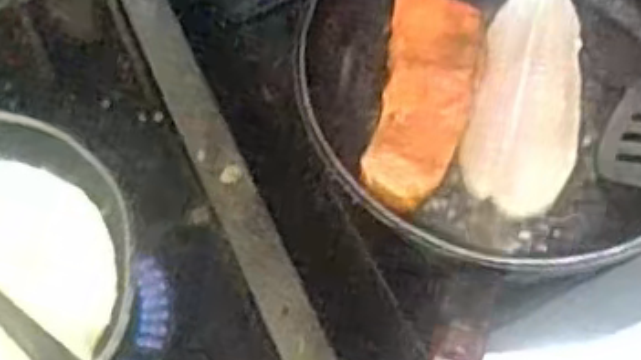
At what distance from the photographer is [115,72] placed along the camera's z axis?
94.4cm

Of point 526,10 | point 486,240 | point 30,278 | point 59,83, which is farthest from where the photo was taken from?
point 59,83

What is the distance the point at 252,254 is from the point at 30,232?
0.181 meters

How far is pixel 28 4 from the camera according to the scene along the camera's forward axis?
3.225 ft

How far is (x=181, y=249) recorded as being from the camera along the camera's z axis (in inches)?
33.94

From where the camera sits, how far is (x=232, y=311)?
0.826m

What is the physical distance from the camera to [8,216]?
0.876 metres

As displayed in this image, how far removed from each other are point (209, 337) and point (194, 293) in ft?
0.133

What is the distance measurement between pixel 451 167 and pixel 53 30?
43.4 cm

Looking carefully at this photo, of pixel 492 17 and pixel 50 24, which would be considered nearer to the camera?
pixel 492 17

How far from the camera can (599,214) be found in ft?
2.223

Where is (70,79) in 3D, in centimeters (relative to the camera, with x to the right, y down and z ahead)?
(-21.5, -8.7, 95.2)

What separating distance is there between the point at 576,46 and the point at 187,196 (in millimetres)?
333

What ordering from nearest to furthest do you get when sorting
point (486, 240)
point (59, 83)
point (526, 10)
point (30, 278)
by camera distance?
point (486, 240)
point (526, 10)
point (30, 278)
point (59, 83)

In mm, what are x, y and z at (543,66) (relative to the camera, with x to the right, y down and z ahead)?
(154, -78, 739)

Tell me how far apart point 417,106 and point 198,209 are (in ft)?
0.783

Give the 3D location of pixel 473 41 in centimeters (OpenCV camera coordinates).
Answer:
(10.5, -9.5, 73.9)

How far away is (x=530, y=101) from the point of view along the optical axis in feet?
2.383

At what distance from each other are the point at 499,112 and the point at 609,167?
8.3 centimetres

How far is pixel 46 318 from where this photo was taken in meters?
0.837

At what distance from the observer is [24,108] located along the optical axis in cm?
94.7

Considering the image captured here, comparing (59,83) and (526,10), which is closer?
(526,10)

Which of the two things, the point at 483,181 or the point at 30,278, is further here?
the point at 30,278
